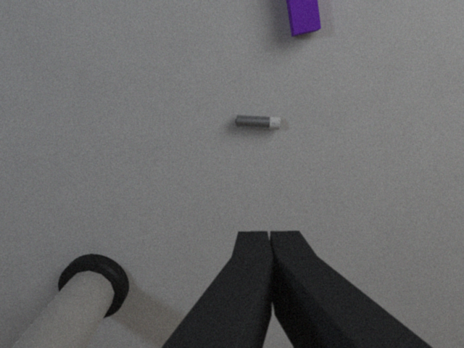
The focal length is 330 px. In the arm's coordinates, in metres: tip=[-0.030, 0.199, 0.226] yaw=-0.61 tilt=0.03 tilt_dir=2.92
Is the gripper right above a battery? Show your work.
Battery: pixel (258, 122)
Spot straight below the gripper: (251, 128)
Offset right in the picture ≈ 0.008 m
Offset up in the picture ≈ 0.010 m
Picture right, in the arm's axes = (cos(yaw), sin(yaw)) = (cos(-0.61), sin(-0.61)) = (0.820, -0.573)
Picture up, in the arm's axes = (-sin(yaw), cos(yaw)) = (0.573, 0.820)
Move = offset right × picture right + offset up × picture up = 0.008 × (0.820, -0.573) + 0.010 × (0.573, 0.820) = (0.012, 0.004) m
Target = tip + move = (-0.030, 0.199) + (0.012, 0.004) = (-0.018, 0.203) m
Length of the move = √(0.012² + 0.004²) = 0.013 m
Lined up (within 0.02 m)? 0.013 < 0.02, so yes
